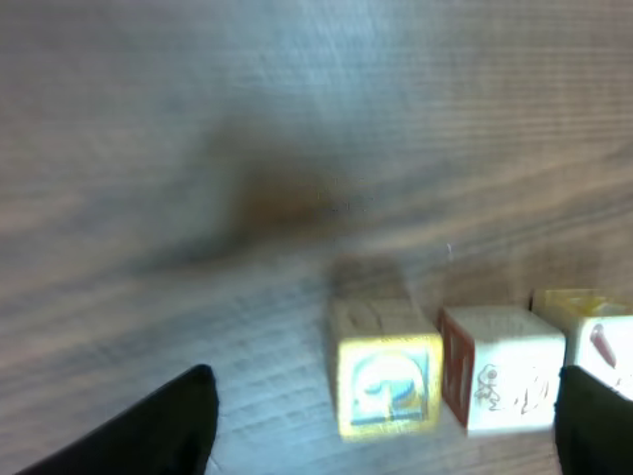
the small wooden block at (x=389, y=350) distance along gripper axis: 2 cm
